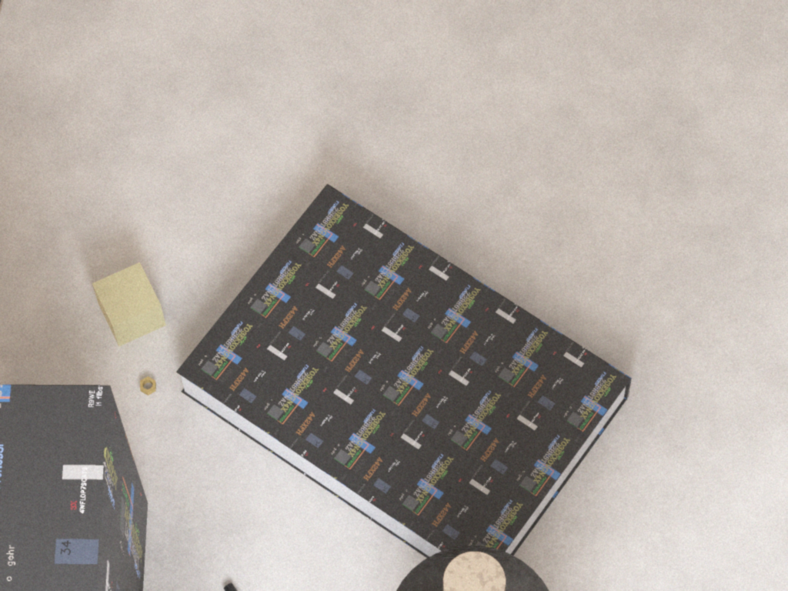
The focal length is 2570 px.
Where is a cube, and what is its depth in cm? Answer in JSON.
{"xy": [129, 304], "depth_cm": 160.2}
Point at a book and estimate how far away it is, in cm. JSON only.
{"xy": [403, 382], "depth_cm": 157.6}
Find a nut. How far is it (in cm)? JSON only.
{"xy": [148, 381], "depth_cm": 161.4}
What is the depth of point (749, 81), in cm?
169.5
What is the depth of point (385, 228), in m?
1.619
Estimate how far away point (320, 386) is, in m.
1.576
